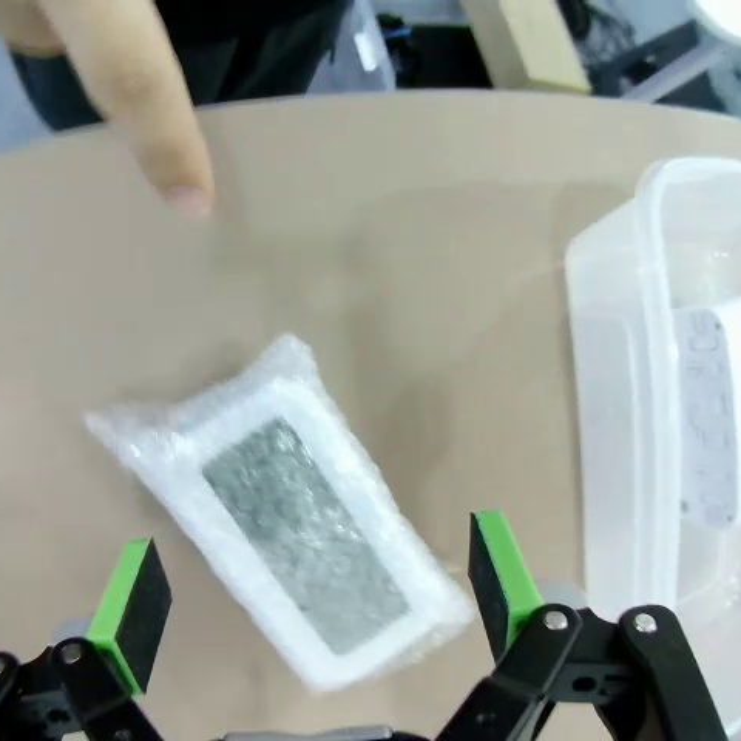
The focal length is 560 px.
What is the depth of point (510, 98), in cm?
29.4
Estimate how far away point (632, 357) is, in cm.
23.5
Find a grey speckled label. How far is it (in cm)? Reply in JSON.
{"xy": [294, 517], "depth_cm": 22.1}
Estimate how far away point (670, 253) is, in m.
0.31
